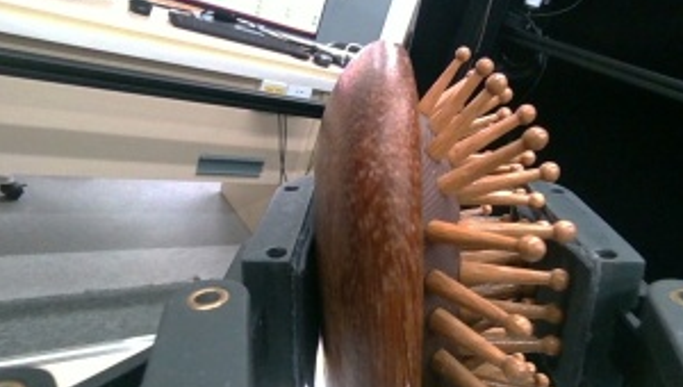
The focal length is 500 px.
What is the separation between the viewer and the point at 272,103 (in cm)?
116.6

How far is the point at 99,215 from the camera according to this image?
5.925ft

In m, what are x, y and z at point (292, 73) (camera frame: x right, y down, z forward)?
(-0.141, -0.351, 1.458)

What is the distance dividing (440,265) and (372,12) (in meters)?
5.44

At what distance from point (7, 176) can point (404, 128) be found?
6.557ft

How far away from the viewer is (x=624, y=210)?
117.4 centimetres

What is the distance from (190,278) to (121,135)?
0.52m

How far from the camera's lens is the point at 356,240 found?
3.00 inches

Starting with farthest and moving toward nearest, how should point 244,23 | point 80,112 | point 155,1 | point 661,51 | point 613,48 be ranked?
point 244,23 → point 155,1 → point 80,112 → point 613,48 → point 661,51

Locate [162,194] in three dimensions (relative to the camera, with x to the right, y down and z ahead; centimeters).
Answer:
(-72.9, 0.4, 207.1)

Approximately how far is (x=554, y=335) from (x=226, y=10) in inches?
67.93

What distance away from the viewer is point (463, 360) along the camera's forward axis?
88 millimetres

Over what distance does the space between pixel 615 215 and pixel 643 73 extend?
34.9cm

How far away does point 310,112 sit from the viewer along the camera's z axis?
1230 mm

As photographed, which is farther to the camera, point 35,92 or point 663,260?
point 35,92

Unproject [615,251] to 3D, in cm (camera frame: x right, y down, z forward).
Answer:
(4.7, 1.0, 8.1)

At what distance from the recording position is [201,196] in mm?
2158

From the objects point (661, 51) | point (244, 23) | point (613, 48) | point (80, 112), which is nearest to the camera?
point (661, 51)

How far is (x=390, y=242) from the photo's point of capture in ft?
0.24

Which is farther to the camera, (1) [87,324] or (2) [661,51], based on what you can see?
(1) [87,324]

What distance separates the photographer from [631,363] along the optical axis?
0.251 feet

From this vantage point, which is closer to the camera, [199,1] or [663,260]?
[663,260]

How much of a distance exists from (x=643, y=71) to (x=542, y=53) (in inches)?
10.81
